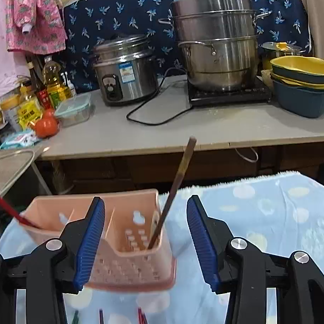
Operator: How far is the rice cooker located at [125, 70] from where the picture was taken? Reply in plain English.
Robot: Maybe 28.9 inches.
Operator: For this image, determine the depth of the counter located at [215, 130]. Reply in plain English.
Robot: Depth: 22.3 inches.
Operator: If I'm looking through this camera, how far away is the surface at [136, 166]? Reply in plain English.
Robot: The camera is 26.9 inches from the surface at [136, 166].
Operator: What's the range from the camera to the surface at [50, 21]? Reply in plain English.
Robot: Maybe 31.6 inches.
Operator: Between the surface at [183, 306] and the surface at [285, 175], which is at greater depth? Reply in plain English.
Robot: Farther: the surface at [285, 175]
Operator: what is distance between the counter located at [215, 130] and the surface at [183, 306]
Reply in plain English.
Robot: About 17.1 inches.
Operator: How far is the surface at [249, 322] from where the picture was taken? Reply in plain English.
Robot: It's 1.8 inches away.
Operator: Please tell me the depth of the surface at [92, 302] as seen from the camera. Reply in plain English.
Robot: It's 10.8 inches away.
